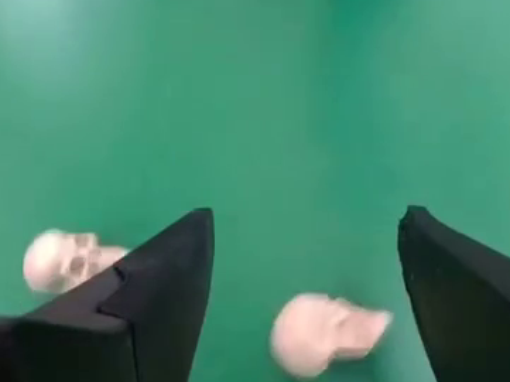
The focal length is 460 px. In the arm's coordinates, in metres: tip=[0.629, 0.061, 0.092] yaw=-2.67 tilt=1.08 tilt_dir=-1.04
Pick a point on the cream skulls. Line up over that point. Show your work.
Cream skulls: pixel (324, 328)
Where the gripper would land: (309, 295)
Gap right in the picture: about 0.003 m
Gap up in the picture: about -0.011 m
Picture right, in the arm's axes = (cos(yaw), sin(yaw)) = (cos(-2.67), sin(-2.67)) = (-0.891, -0.454)
Picture up, in the arm's axes = (-sin(yaw), cos(yaw)) = (0.454, -0.891)
Move = gap right * picture right + gap up * picture up = 0.003 * (-0.891, -0.454) + (-0.011) * (0.454, -0.891) = (-0.008, 0.008) m
Target = tip + move = (0.629, 0.061) + (-0.008, 0.008) = (0.621, 0.069) m
Distance to move = sqrt((-0.008)^2 + 0.008^2) = 0.011 m
Lined up to begin with (within 0.02 m)? 0.011 < 0.02, so yes
